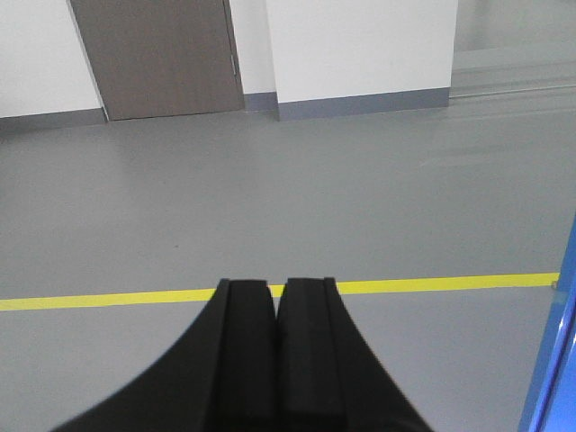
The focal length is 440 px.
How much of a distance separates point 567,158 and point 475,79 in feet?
2.869

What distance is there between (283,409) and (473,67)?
109.69 inches

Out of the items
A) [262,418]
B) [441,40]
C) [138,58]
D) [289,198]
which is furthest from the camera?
[138,58]

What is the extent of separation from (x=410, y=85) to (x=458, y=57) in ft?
1.044

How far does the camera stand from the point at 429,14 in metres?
2.287

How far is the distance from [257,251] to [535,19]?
200.5 centimetres

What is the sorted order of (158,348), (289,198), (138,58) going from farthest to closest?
(138,58) > (289,198) > (158,348)

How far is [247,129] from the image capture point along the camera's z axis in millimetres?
2577

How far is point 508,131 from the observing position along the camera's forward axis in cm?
212.3

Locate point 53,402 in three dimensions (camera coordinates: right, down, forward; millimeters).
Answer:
(-569, 528, 1143)

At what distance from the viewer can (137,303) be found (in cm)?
142.6

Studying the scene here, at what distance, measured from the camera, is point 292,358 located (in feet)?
0.300

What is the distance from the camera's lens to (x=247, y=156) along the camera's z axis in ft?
7.449

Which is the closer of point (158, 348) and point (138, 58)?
point (158, 348)

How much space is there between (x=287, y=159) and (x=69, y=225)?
40.02 inches

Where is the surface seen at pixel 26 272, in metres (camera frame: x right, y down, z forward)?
(-0.919, 0.281, 1.650)

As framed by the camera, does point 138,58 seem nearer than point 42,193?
No

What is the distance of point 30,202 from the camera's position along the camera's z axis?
2.128m

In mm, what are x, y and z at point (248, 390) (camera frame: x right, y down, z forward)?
(-5, 37, 85)

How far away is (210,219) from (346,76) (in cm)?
120.1

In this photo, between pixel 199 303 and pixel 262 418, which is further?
pixel 199 303

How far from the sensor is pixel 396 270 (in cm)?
140.4

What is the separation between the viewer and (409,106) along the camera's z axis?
2.528 meters
